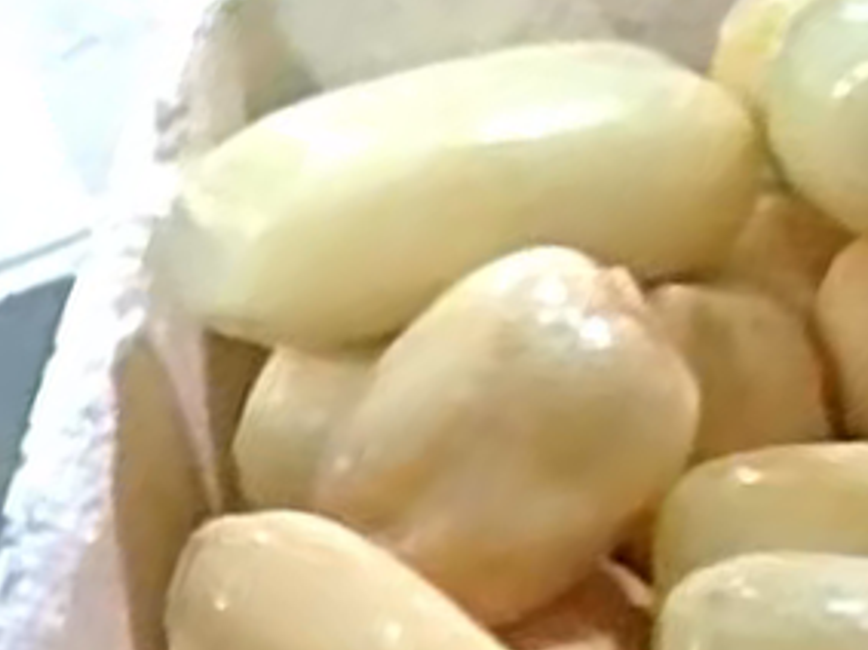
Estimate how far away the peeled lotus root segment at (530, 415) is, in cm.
57.0
